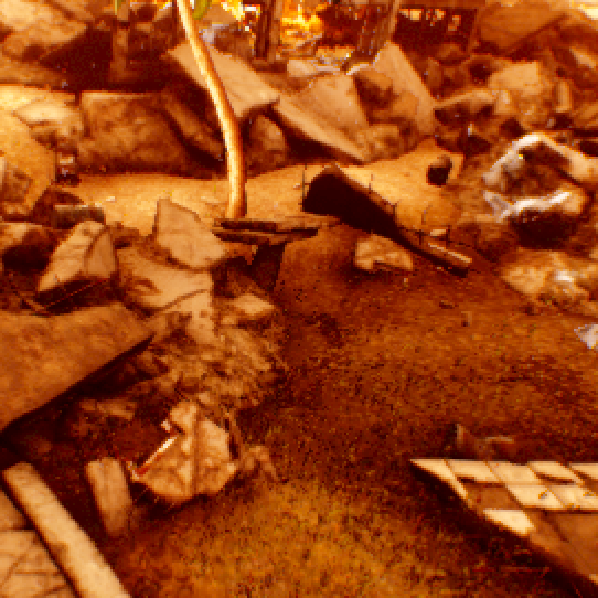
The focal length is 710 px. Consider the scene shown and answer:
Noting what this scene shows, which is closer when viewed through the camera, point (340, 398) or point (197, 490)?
point (197, 490)

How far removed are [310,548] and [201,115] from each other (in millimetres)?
12108

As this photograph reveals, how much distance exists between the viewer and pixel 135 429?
8443 millimetres

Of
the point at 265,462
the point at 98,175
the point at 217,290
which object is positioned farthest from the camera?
the point at 98,175

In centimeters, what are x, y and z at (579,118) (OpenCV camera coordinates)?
(823, -538, 2193)

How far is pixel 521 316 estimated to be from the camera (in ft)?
44.0

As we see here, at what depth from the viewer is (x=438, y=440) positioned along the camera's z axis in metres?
10.4

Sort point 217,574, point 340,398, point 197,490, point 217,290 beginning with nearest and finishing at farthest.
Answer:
point 217,574, point 197,490, point 340,398, point 217,290

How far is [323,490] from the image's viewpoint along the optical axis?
26.6 feet

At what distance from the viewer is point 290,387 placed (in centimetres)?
1095

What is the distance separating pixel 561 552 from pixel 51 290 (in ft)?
22.6

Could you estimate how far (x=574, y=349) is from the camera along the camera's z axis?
1260 cm

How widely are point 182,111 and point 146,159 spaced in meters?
1.50

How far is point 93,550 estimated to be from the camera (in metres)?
6.41

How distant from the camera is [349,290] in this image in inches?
519

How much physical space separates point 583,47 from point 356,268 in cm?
2184

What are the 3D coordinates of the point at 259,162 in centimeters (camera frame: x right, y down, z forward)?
(-102, -325, 1688)

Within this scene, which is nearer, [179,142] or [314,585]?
[314,585]

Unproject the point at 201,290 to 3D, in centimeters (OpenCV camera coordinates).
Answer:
(-160, -13, 1118)

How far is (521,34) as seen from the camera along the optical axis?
2837 cm

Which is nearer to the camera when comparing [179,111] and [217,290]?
[217,290]

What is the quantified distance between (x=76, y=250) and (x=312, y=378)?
13.5 ft

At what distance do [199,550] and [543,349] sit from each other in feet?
25.3
